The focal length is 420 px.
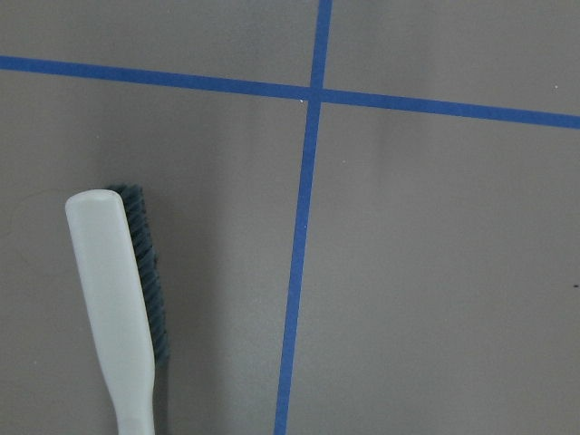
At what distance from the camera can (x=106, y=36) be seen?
1.029 ft

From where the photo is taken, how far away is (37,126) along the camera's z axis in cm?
32.0

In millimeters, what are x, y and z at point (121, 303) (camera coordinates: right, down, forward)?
(-116, 60, 288)

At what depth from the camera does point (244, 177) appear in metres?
0.327

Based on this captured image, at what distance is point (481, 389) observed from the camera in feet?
1.148

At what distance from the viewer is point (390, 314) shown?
341 mm

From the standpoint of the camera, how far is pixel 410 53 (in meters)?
0.319

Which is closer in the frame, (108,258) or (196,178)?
(108,258)

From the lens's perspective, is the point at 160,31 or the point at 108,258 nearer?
the point at 108,258

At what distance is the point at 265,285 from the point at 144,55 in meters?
0.200

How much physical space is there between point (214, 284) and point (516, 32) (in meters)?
0.305

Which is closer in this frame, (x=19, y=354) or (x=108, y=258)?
(x=108, y=258)

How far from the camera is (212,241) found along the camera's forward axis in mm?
332

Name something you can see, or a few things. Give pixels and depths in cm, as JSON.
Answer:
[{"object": "brush", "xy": [113, 298], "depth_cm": 28.8}]

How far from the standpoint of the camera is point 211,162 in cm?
32.5

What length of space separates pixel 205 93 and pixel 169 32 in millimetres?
52

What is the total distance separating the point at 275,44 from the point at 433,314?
0.248m

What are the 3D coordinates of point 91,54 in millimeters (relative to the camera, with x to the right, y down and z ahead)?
(-151, -122, 315)
